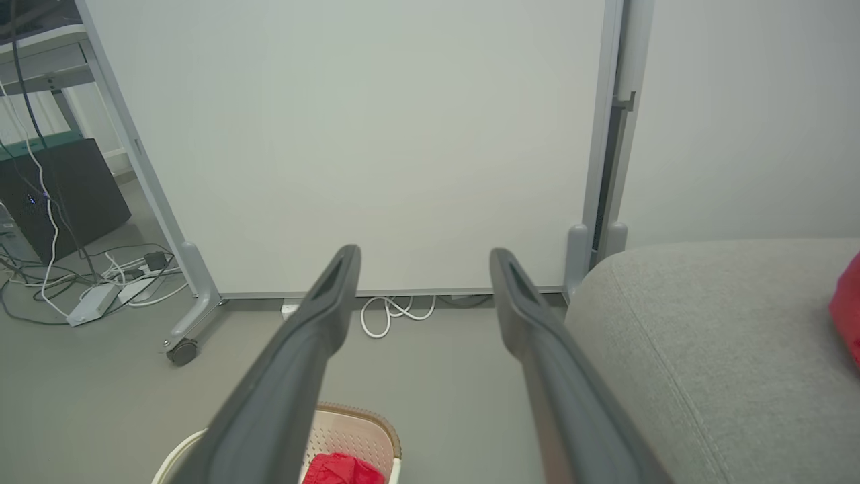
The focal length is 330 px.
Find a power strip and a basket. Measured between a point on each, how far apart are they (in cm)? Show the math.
Power strip: pixel (94, 296), depth ≈ 107.2 cm
Basket: pixel (350, 429), depth ≈ 47.7 cm
Offset across the image ≈ 103.7 cm
Depth offset = 107.2 − 47.7 = 59.5 cm
Total distance = √(offset across the image² + depth offset²) = √(103.7² + 59.5²) = 119.6 cm
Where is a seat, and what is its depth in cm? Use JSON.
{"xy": [712, 323], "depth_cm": 28.1}
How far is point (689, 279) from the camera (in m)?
0.339
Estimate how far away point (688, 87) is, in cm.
56.3
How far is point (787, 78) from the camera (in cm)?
53.3
